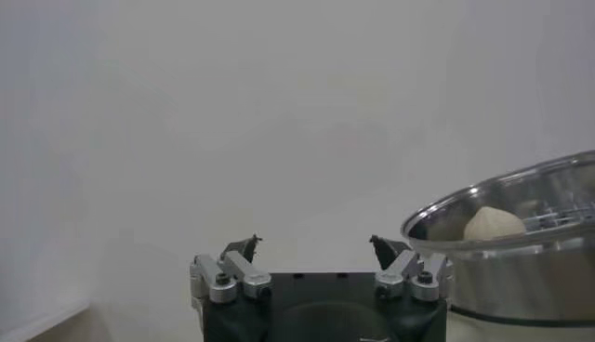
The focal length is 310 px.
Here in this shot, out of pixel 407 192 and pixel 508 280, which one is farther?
pixel 407 192

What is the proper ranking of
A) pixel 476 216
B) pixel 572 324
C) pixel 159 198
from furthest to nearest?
1. pixel 159 198
2. pixel 476 216
3. pixel 572 324

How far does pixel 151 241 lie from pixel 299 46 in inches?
20.52

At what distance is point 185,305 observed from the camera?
0.651 m

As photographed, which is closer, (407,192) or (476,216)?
(476,216)

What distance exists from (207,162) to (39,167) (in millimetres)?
354

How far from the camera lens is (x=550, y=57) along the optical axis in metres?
0.673

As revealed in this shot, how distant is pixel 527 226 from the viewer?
0.428 metres

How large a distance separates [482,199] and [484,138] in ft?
0.908

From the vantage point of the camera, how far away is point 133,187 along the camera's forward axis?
644 millimetres

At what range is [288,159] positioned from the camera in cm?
65.4

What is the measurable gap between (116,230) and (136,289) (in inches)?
5.19

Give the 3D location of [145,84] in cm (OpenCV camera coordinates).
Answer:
(-32.4, -18.6, 64.1)

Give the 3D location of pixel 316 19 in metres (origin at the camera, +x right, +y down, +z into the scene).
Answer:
(0.038, -0.328, 0.653)

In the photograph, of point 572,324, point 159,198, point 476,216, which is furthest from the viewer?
point 159,198

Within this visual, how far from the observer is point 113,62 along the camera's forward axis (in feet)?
2.089

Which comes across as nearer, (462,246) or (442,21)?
(462,246)

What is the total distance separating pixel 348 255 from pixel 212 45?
0.533 metres

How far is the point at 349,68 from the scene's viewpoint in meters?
0.657

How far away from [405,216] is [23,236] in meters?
0.815

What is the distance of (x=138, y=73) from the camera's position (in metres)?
0.639

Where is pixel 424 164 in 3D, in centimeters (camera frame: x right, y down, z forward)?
(27.2, -1.6, 66.3)

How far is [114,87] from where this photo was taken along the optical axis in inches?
25.13
